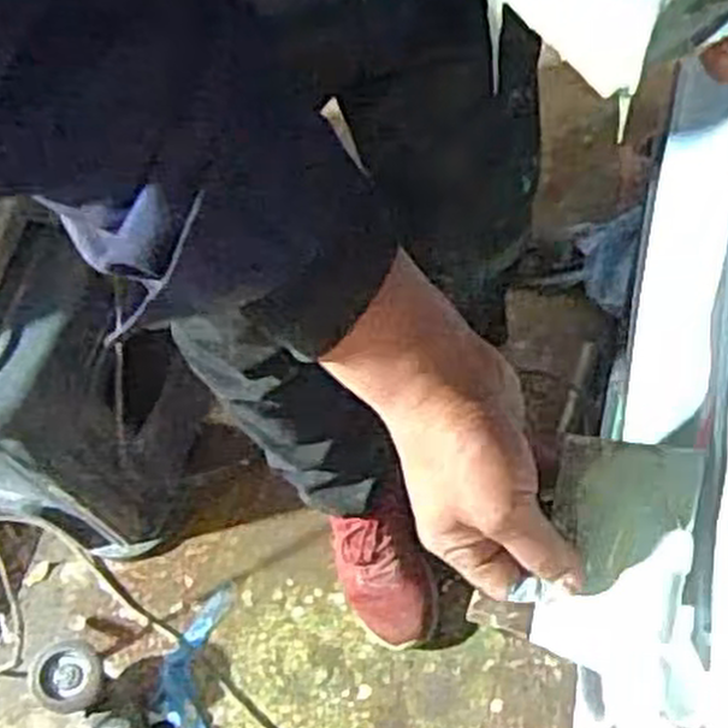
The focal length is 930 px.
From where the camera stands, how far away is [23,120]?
36.4cm

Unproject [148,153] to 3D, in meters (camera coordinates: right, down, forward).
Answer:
(-0.082, -0.077, 0.385)

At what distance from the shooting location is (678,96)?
0.725m

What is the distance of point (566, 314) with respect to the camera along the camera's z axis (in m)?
1.279

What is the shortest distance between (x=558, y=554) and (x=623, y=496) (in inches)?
2.06

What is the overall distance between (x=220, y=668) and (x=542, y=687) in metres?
0.404

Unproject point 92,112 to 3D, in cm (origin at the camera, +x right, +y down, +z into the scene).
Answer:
(-9.9, -8.8, 37.4)

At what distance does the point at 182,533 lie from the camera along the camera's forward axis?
122.0 centimetres

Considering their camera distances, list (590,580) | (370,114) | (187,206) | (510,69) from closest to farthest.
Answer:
(187,206)
(590,580)
(370,114)
(510,69)

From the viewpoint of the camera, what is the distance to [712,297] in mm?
598

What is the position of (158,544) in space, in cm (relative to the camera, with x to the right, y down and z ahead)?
(-27.3, 24.5, 122.8)

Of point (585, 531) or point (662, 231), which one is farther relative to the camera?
point (662, 231)

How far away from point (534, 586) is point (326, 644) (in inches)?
27.51

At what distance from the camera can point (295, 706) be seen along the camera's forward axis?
1.088m

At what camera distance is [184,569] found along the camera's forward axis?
1.203 metres

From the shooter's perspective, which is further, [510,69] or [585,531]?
[510,69]

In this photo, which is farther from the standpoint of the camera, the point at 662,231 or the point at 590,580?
the point at 662,231

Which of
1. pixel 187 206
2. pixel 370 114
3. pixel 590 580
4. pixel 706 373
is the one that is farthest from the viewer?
pixel 370 114

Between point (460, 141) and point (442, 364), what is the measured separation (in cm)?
32.3

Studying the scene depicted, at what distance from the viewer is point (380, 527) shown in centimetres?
108.4

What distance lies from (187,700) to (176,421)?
34.6 centimetres

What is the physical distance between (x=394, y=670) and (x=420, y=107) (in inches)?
26.97

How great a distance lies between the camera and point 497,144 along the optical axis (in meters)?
0.752
